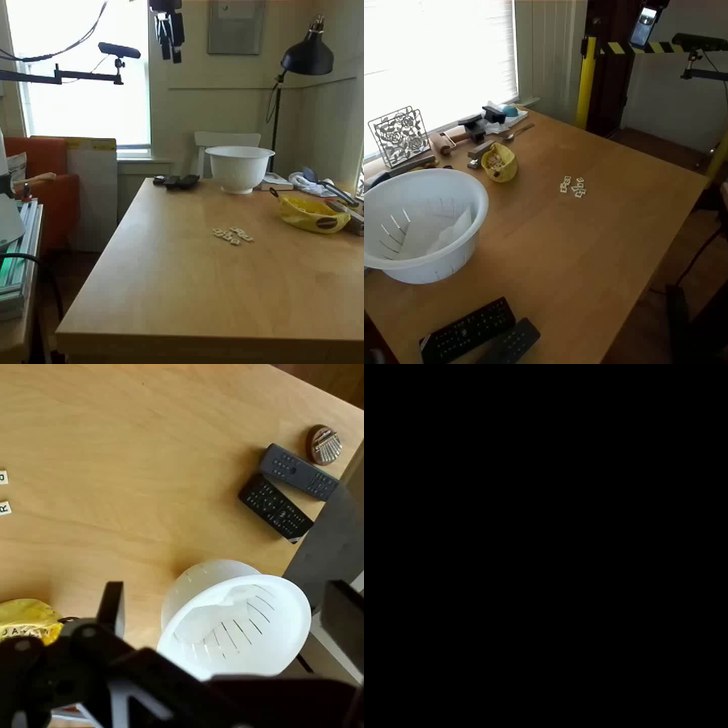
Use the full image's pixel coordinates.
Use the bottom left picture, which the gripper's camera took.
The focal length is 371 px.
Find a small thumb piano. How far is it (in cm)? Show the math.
Pixel: (325, 445)
Edges: (324, 425), (324, 465)
Size in the image = 465 - 425 = 40 px
Actual size ≈ 6.4 cm
Depth = focal length · actual size / size in the image = 371 · 6.4 / 40 = 59.4 cm
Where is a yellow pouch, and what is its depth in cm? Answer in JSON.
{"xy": [4, 612], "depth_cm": 60.9}
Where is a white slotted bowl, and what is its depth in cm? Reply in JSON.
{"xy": [263, 647], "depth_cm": 67.3}
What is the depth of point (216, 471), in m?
0.605
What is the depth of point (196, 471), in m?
0.598
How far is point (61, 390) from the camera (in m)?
0.495
